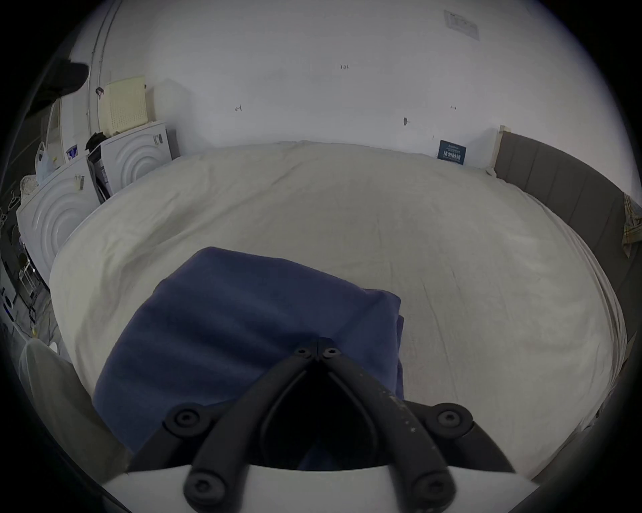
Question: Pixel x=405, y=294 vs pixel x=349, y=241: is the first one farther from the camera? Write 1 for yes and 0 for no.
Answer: 0

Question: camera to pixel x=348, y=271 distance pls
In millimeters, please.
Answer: Depth: 188 mm.

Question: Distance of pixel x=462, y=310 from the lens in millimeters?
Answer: Roughly 148 mm.

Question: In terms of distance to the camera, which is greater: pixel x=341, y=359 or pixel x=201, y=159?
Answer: The more distant is pixel x=201, y=159.

